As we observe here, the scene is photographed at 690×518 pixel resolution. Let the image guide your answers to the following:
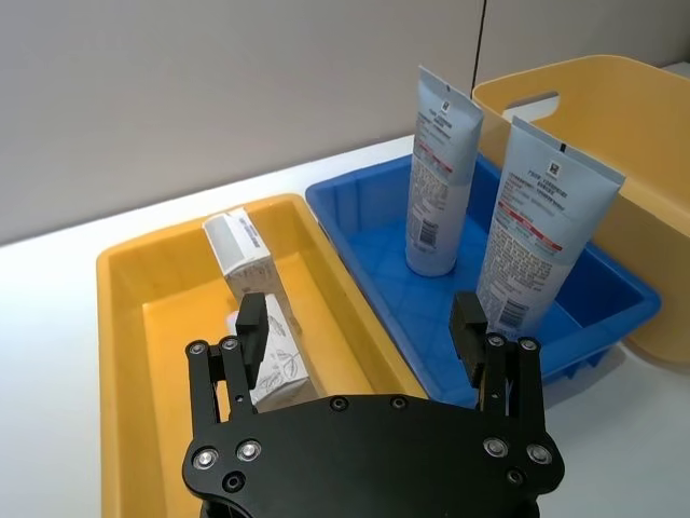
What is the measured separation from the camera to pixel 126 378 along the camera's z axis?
0.30 meters

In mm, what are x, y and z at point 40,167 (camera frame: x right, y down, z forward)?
(-286, -87, 395)

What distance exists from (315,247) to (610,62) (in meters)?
0.38

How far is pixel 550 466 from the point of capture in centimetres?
10.5

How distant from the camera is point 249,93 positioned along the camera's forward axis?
434 millimetres

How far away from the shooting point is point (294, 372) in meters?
0.22

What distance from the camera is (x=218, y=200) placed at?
0.51 metres

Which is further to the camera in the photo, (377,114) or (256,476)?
(377,114)

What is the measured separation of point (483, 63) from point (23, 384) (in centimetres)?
59.8

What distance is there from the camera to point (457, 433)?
4.45 inches

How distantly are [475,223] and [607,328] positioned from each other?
0.656 feet

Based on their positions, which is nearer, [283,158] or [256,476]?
[256,476]

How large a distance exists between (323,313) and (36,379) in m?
0.25

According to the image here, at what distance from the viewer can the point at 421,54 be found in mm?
488

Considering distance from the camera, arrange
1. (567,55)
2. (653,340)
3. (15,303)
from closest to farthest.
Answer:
(653,340) → (15,303) → (567,55)

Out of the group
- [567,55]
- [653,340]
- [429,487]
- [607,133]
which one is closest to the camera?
[429,487]

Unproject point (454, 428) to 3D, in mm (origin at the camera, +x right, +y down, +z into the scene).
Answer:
(30, 46, 114)

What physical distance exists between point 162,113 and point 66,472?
0.32 meters

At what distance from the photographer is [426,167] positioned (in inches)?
13.03

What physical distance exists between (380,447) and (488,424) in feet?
0.10

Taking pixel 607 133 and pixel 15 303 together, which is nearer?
pixel 15 303

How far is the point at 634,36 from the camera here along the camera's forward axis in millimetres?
630

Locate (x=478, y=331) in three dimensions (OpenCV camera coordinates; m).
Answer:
(0.052, 0.028, 0.165)
